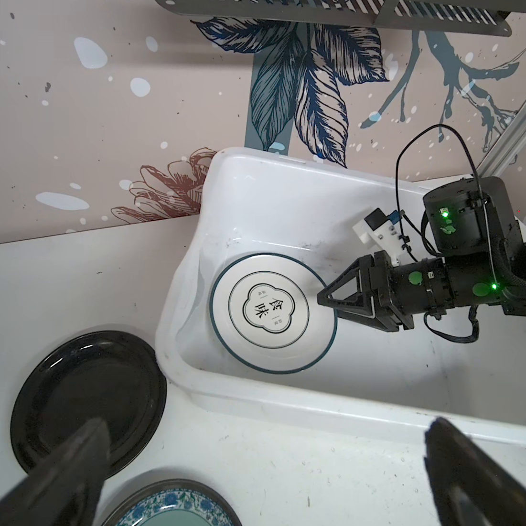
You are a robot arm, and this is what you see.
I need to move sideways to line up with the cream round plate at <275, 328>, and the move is 1.8 centimeters right.
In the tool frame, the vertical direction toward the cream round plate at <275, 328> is down.
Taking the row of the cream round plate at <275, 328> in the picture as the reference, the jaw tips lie below it.
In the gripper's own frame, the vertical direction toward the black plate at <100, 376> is down.
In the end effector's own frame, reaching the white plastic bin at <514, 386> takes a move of 29.9 centimeters right, 22.0 centimeters down and 20.9 centimeters forward.
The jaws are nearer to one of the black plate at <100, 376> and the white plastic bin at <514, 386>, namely the black plate.
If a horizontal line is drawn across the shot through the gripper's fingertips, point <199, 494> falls below it.
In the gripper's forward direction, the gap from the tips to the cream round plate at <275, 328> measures 29.0 centimeters.
